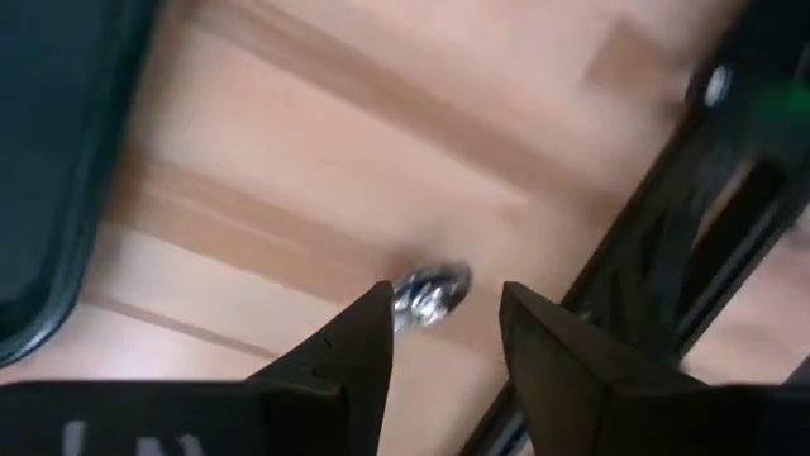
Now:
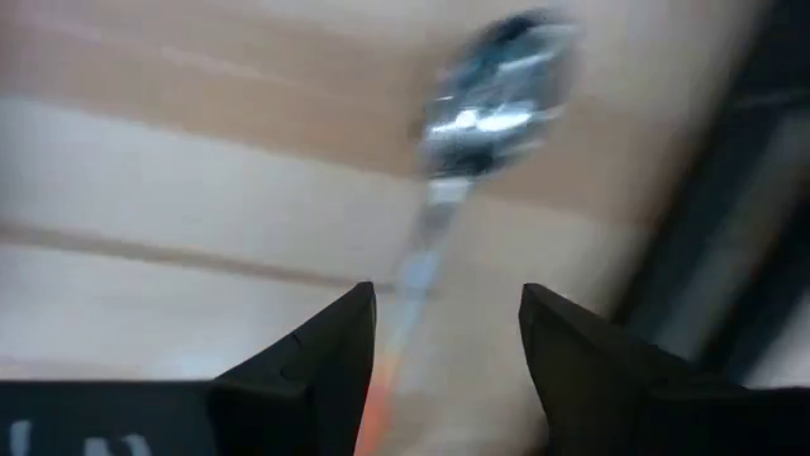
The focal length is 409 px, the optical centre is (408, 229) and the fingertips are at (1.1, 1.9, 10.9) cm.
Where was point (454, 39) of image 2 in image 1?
[415, 253]
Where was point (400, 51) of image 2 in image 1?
[383, 254]
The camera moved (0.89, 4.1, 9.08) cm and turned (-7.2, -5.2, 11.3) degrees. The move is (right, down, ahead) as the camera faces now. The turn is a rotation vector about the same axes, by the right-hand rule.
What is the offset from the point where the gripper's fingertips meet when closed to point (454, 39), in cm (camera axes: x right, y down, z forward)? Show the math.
Same point in image 1: (415, 253)
Lens distortion: small
With the camera's turn undone = (415, 253) rotated by (7.2, 5.2, -11.3) degrees = (452, 196)
Shift in y = 196 - 39 = 157 px
Pixels from centre = 196 - 229 = -33 px
Depth = (focal length * move down - pixels from centre * move ahead) / shift = (409 * 4.1 - (-33) * 9.08) / 157 = (1676.9 - (-299.64)) / 157 = 1976.54 / 157 = 12.6 cm
Right of the camera = (x - centre x) * depth / focal length = (454 - 408) * 12.6 / 409 = 1.4 cm
Down from the camera = (y - centre y) * depth / focal length = (39 - 229) * 12.6 / 409 = -5.9 cm
From the fingertips = (right, down, depth) - fingertips = (1.4, -5.9, 12.6) - (1.1, 1.9, 10.9) = (0.3, -7.8, 1.7) cm
Between the fingers? no
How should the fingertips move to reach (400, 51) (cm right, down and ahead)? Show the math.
Same point in image 1: (383, 254)
Lens distortion: small
With the camera's turn undone = (383, 254) rotated by (7.2, 5.2, -11.3) degrees = (420, 204)
Shift in y = 204 - 51 = 153 px
Pixels from centre = 204 - 229 = -25 px
Depth = (focal length * move down - pixels from centre * move ahead) / shift = (409 * 4.1 - (-25) * 9.08) / 153 = (1676.9 - (-227)) / 153 = 1903.9 / 153 = 12.4 cm
Right of the camera = (x - centre x) * depth / focal length = (400 - 408) * 12.4 / 409 = -0.2 cm
Down from the camera = (y - centre y) * depth / focal length = (51 - 229) * 12.4 / 409 = -5.4 cm
From the fingertips = (right, down, depth) - fingertips = (-0.2, -5.4, 12.4) - (1.1, 1.9, 10.9) = (-1.3, -7.3, 1.5) cm
Between the fingers? no
